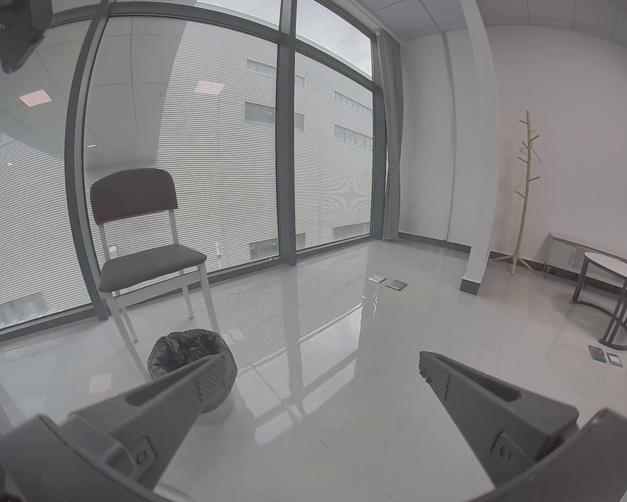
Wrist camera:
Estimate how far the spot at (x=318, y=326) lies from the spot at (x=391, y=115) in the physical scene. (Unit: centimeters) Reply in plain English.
The distance of the spot at (x=391, y=115) from the spot at (x=318, y=326) is about 260cm.
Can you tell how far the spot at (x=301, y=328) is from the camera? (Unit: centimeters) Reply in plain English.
The picture puts the spot at (x=301, y=328) at a depth of 98cm.
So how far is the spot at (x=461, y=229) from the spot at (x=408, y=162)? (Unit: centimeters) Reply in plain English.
The distance separating the spot at (x=461, y=229) and the spot at (x=408, y=162) is roughly 112cm.
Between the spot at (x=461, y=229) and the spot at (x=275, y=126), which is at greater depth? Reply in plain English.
When the spot at (x=461, y=229) and the spot at (x=275, y=126) are compared by camera distance, the farther is the spot at (x=461, y=229).
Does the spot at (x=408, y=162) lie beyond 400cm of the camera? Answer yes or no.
no
